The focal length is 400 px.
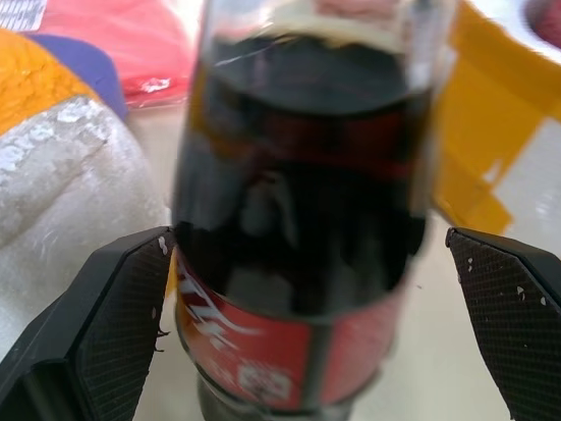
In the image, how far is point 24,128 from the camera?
0.09m

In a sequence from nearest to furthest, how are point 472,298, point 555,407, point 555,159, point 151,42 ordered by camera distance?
1. point 555,407
2. point 472,298
3. point 555,159
4. point 151,42

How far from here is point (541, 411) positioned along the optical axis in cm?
6.7

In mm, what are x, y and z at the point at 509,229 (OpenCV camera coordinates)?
(101, 9, 178)

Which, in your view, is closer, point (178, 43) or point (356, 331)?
point (356, 331)

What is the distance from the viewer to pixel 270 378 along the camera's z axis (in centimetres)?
7.7

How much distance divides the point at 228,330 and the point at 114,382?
2.1 cm

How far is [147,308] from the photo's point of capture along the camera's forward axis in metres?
0.08

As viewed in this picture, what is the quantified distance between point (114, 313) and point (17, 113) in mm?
61

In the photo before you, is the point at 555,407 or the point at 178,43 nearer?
the point at 555,407

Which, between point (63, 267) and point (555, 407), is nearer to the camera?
point (555, 407)

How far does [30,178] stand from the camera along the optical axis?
0.09 meters

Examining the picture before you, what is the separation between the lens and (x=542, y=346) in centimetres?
6.7

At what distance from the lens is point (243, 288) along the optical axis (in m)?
0.07

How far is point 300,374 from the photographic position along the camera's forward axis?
0.08 metres

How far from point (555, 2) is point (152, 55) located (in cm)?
19.1

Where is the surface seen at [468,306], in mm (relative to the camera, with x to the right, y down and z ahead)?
(43, 22, 93)

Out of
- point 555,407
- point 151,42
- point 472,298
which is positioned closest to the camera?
point 555,407

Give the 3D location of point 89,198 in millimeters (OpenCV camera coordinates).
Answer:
(-50, -3, 105)

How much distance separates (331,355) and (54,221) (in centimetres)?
7.3

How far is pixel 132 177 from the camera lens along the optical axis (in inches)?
4.65

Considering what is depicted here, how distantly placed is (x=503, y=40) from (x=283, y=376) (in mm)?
144

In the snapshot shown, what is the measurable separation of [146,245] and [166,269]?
1.1 centimetres
